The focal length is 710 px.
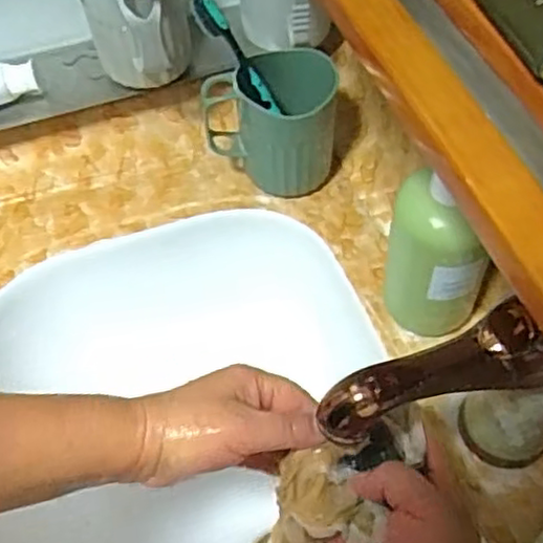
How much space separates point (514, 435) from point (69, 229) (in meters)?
0.421

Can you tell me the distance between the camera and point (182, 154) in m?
0.689

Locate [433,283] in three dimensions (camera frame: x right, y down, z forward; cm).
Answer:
(11.3, 0.9, 48.9)

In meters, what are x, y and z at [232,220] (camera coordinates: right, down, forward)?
(-0.036, -0.046, 0.652)

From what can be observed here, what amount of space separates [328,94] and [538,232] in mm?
333

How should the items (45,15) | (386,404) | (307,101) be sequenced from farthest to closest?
(45,15)
(307,101)
(386,404)

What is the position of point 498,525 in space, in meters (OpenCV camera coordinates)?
(0.154, 0.173, 0.472)

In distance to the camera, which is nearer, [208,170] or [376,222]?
[376,222]

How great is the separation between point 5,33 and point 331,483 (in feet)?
1.671

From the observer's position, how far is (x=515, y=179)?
0.278 metres

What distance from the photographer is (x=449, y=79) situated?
0.307m

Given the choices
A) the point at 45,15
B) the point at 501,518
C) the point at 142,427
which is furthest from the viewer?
the point at 45,15

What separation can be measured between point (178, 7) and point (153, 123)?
12.6 centimetres

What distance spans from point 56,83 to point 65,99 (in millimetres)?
30

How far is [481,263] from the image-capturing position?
47.4 centimetres

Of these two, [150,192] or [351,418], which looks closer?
[351,418]

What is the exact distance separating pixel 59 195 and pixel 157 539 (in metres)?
0.322

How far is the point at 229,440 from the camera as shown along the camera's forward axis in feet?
1.277

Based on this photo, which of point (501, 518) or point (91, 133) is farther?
point (91, 133)

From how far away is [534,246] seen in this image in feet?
0.858

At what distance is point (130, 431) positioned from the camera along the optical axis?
387mm

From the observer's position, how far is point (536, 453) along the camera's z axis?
1.579ft

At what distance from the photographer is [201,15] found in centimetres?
57.3
